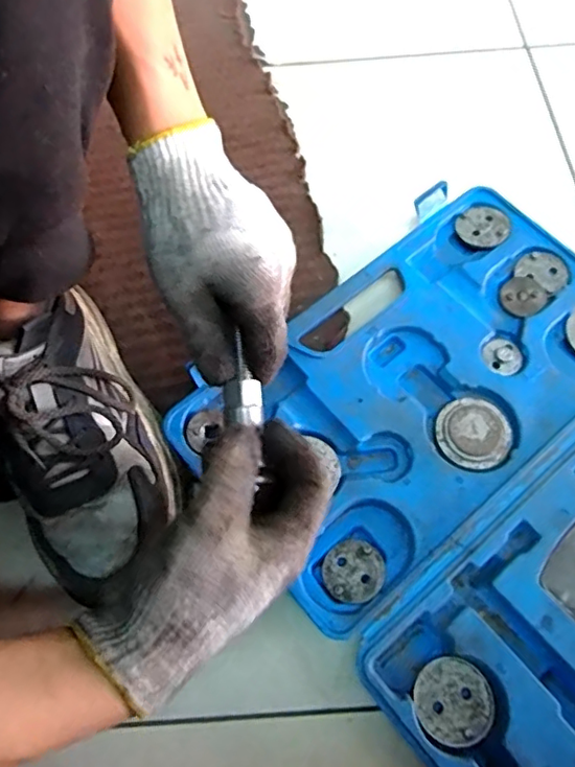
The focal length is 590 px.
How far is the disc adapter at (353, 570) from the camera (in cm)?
38.8
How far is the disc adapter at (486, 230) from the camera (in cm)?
50.5
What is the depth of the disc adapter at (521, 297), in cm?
47.3
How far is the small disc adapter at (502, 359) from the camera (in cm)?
45.6
